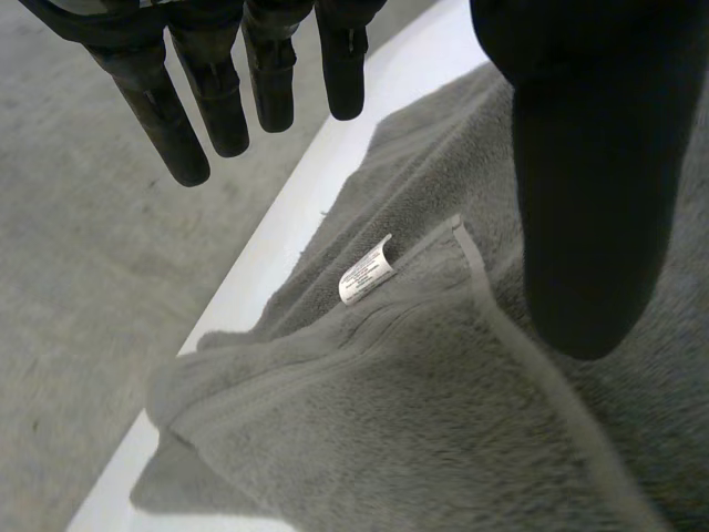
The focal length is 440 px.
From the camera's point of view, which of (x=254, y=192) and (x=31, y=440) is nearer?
(x=31, y=440)

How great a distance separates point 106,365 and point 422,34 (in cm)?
69.7

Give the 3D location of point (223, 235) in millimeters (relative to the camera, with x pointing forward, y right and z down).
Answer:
(706, -215, -55)

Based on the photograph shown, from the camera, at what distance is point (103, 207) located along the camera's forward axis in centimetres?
60.5

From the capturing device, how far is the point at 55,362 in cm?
55.3

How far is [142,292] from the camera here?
62.4cm

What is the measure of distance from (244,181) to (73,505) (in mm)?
518

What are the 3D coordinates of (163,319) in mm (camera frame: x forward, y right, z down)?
(637, -283, 74)

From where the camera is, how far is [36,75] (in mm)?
575

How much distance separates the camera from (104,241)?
602 millimetres

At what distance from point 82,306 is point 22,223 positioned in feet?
0.41

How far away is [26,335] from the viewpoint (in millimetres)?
537

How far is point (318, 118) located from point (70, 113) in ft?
1.37

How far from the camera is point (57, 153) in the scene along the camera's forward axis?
57.9cm

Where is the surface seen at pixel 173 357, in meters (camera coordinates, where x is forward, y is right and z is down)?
(0.639, -0.269, 0.130)

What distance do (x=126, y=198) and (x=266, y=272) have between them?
0.771 ft

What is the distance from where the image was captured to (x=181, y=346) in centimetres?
64.8

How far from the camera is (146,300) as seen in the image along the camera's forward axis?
0.63 metres

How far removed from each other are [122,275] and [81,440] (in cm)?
22.2

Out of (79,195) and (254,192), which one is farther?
(254,192)

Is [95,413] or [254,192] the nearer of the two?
[95,413]
